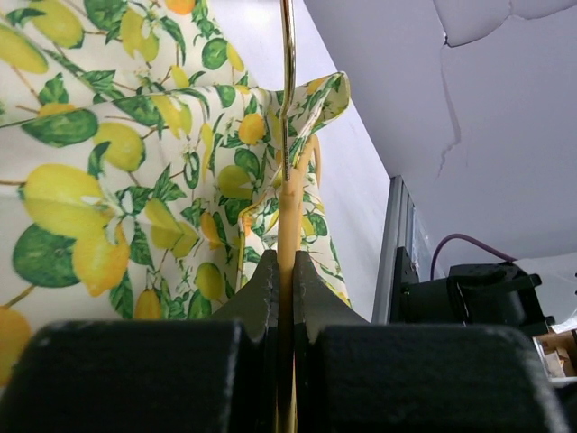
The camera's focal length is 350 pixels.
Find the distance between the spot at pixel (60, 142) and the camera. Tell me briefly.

In this image, the depth of the spot at pixel (60, 142) is roughly 147mm.

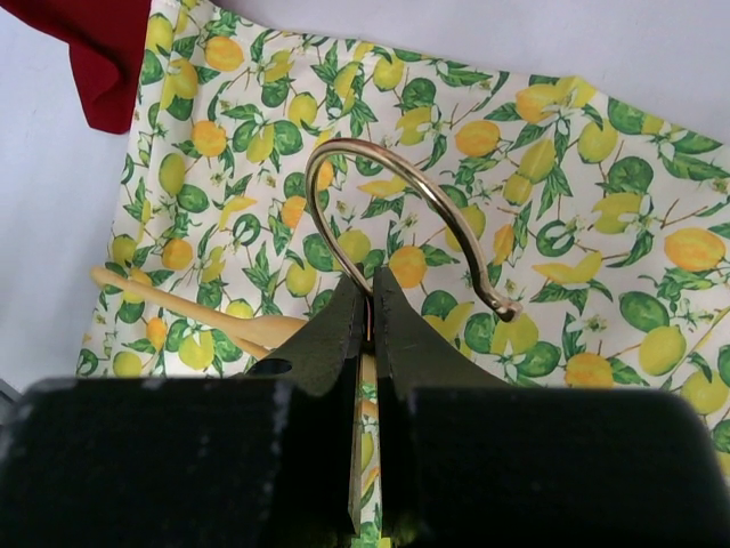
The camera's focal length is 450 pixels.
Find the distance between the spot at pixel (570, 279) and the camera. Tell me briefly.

In this image, the depth of the spot at pixel (570, 279) is roughly 242mm.

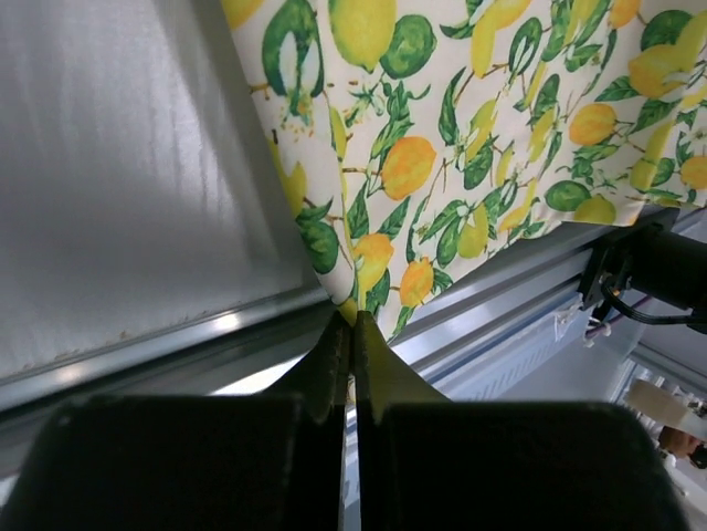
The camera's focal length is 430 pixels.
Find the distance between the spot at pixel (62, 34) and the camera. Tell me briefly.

In this image, the depth of the spot at pixel (62, 34) is roughly 85mm.

